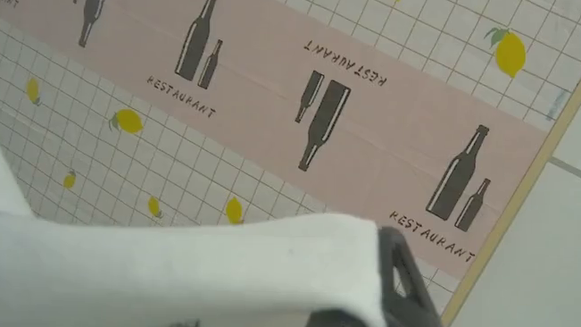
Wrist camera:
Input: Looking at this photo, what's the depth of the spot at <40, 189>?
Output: 113.4 centimeters
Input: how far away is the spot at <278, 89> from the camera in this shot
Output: 88.2 centimeters
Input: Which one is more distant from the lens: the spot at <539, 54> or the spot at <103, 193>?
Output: the spot at <103, 193>
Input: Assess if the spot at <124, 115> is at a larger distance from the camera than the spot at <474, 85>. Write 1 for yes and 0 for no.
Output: 1
